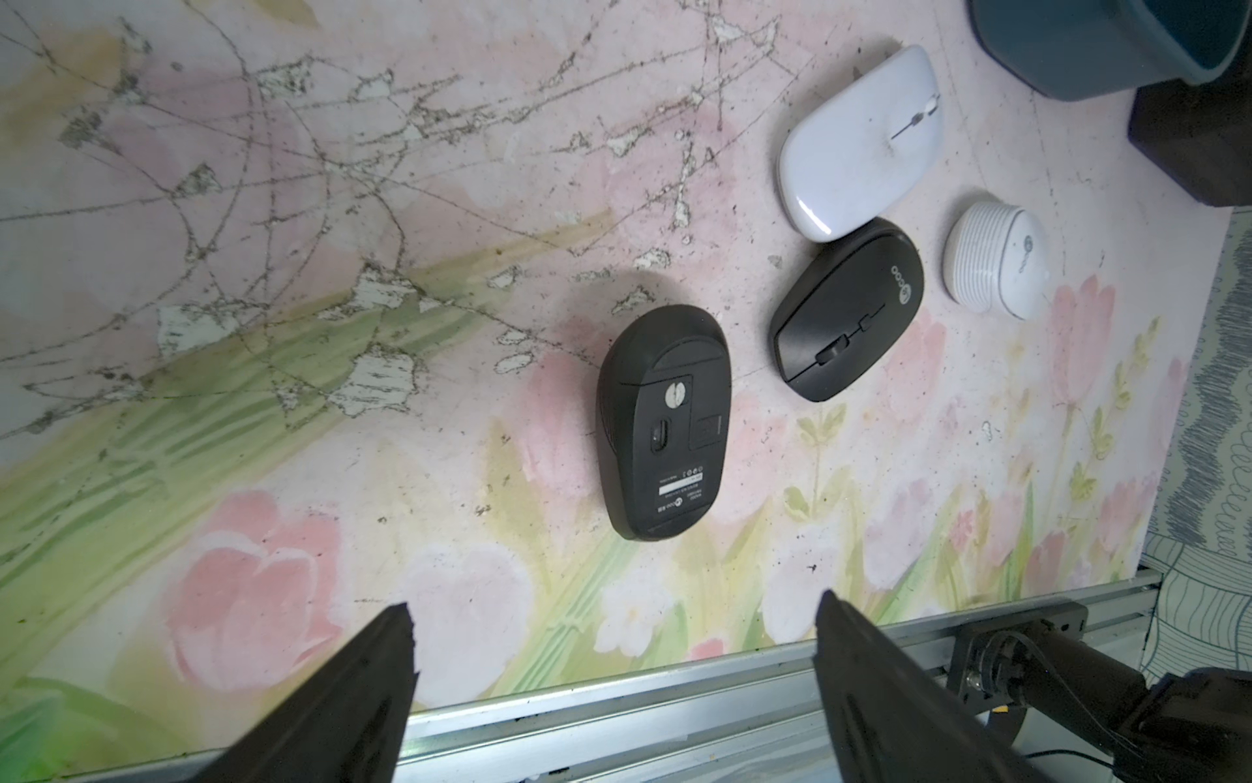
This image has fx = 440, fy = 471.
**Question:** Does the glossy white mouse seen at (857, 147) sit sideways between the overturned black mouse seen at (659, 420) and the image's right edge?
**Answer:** yes

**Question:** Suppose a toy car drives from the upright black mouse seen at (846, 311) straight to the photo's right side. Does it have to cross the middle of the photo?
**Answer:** no

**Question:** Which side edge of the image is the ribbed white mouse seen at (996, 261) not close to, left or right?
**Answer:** left

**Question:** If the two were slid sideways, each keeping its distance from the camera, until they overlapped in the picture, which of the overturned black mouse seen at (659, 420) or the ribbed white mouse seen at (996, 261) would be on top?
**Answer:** the overturned black mouse

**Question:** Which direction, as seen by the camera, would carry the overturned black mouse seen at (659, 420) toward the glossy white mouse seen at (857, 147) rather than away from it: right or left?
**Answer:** right

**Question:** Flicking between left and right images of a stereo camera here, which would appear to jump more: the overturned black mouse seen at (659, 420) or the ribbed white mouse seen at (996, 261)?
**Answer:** the overturned black mouse

